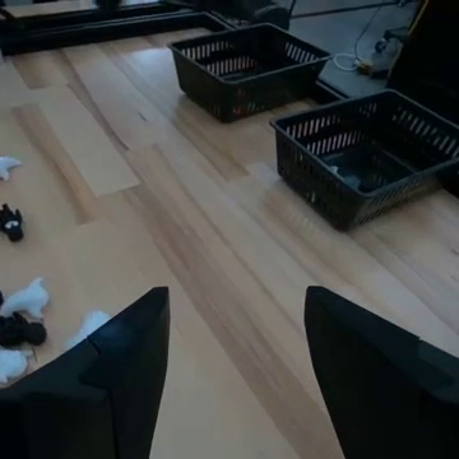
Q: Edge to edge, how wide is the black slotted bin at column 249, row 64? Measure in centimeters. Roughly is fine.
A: Around 17 centimeters, I'd say.
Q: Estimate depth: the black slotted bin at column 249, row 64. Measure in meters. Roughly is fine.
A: Depth: 0.54 meters.
